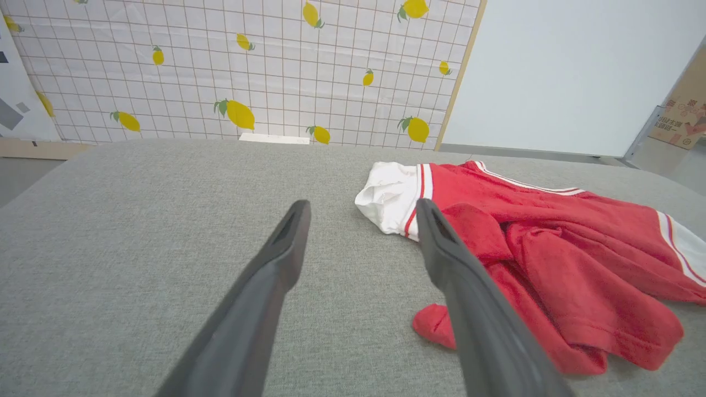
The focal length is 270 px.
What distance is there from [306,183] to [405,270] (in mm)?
148

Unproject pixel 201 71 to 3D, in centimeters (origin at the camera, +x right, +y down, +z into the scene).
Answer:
(-43.0, -33.5, 75.6)

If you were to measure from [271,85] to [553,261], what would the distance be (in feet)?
2.657

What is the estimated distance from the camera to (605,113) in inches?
47.56

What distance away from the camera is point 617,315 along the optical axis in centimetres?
17.2

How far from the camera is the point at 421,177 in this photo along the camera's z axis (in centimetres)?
32.0

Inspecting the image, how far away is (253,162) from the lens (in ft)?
1.103

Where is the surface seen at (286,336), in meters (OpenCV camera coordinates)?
(-0.041, 0.092, 0.167)

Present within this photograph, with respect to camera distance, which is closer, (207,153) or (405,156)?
(207,153)

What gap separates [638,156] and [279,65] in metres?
2.028

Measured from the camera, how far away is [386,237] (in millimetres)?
245

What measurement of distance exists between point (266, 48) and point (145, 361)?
2.566 ft

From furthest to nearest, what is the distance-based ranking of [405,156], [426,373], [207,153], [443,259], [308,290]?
[405,156] > [207,153] > [308,290] > [426,373] > [443,259]

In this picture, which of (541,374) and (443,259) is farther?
(443,259)

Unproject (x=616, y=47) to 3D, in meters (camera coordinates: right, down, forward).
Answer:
(1.076, -0.575, 1.033)

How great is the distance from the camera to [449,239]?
8.4cm

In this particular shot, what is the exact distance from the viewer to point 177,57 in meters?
0.726

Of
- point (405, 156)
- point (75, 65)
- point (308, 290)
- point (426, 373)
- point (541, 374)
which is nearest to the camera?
point (541, 374)

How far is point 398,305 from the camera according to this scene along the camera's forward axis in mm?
192

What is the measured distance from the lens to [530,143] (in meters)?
1.258

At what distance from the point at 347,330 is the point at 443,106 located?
876 millimetres

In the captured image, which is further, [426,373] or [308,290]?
[308,290]

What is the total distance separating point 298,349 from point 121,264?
0.491 ft
